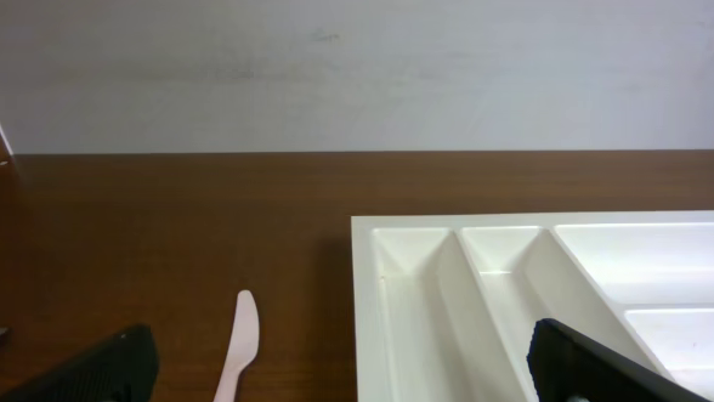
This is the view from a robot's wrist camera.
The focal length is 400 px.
Which is at less depth: point [708, 170] or point [328, 219]?
Point [328, 219]
Which is at less depth: point [272, 347] or point [137, 171]?
Point [272, 347]
Which is at less depth: point [373, 283] or point [698, 203]?
Point [373, 283]
How much distance separates the camera from point [205, 352]? (Unit: cm)
Approx. 28.9 centimeters
